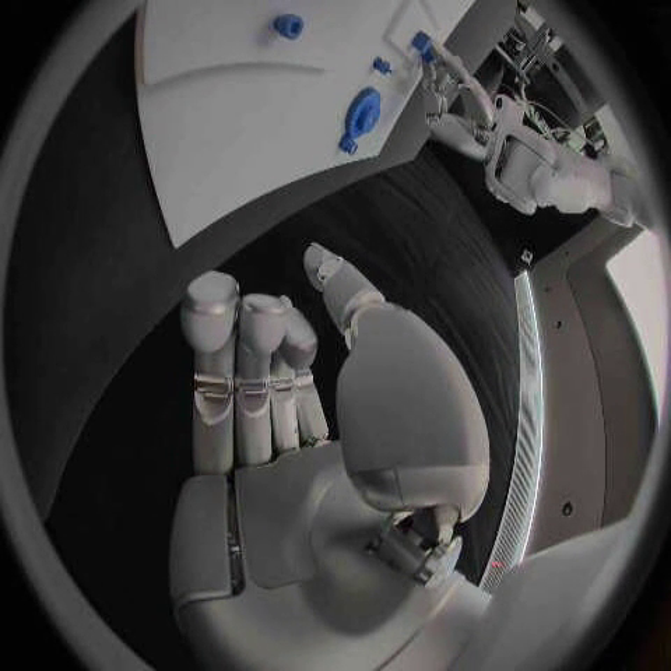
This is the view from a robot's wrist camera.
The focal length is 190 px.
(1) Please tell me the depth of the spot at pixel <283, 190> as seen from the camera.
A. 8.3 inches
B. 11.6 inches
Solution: A
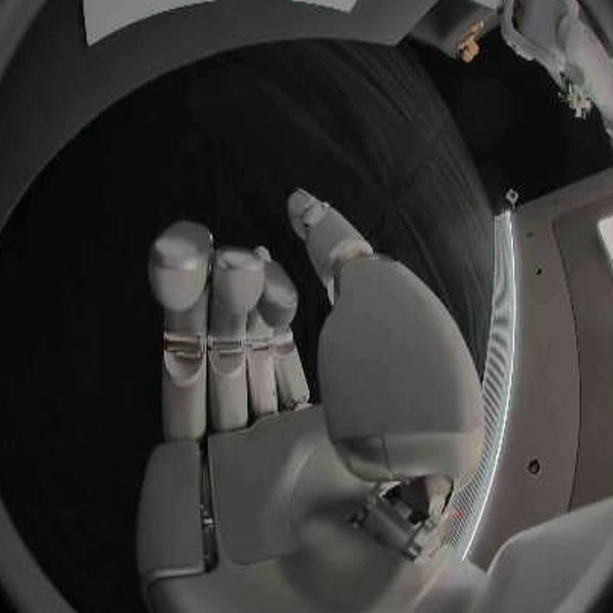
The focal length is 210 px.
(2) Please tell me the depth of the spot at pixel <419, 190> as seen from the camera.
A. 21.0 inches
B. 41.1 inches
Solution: B
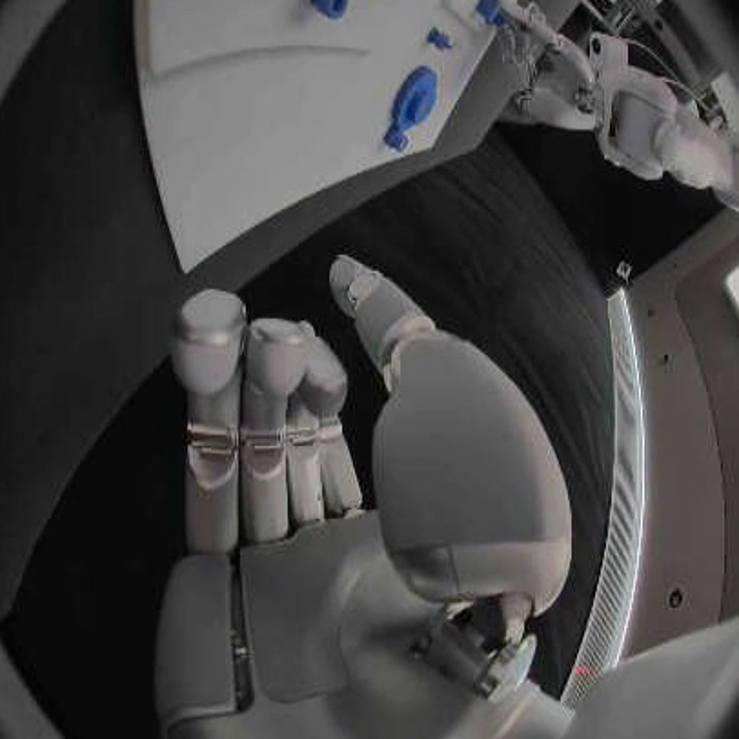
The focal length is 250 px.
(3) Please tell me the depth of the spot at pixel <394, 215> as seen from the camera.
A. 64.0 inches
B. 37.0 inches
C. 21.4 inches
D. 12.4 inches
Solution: B
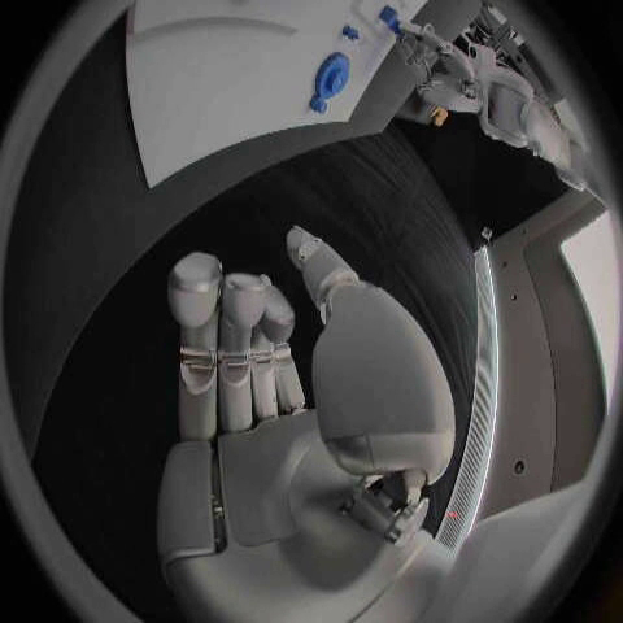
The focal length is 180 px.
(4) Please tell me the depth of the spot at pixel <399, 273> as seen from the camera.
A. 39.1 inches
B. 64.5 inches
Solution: A
